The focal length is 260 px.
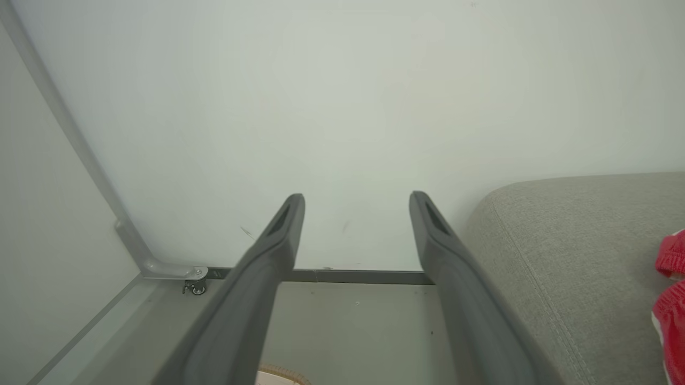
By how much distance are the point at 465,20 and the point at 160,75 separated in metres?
0.546

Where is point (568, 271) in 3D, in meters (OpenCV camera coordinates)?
(0.230, 0.083, 0.261)

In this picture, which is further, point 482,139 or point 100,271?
point 100,271

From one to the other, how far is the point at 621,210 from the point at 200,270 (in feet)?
2.869

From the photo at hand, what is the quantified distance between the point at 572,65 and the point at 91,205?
101.0cm

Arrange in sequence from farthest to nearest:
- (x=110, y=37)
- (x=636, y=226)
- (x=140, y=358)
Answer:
(x=140, y=358) > (x=110, y=37) > (x=636, y=226)

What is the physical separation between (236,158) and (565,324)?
58.1cm

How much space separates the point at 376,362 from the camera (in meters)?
0.537

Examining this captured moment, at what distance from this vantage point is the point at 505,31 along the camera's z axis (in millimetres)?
375

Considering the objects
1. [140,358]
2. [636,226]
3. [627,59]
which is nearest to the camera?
[636,226]

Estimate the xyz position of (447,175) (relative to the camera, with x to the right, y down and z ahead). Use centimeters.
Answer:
(20.3, -2.7, 50.8)

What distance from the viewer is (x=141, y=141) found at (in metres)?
0.590

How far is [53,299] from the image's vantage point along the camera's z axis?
1.765ft

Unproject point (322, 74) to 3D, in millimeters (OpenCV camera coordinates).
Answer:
(-33, -197, 453)

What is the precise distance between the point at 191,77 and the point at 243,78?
10.7cm

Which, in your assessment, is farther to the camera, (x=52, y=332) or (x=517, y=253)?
(x=52, y=332)

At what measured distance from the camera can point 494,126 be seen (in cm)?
44.6

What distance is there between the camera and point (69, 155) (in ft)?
1.910

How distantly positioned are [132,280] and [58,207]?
0.268 meters

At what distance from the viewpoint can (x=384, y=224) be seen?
1.956 ft

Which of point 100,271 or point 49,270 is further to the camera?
point 100,271

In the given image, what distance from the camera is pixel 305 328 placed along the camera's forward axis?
621mm

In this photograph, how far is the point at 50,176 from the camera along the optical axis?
544mm
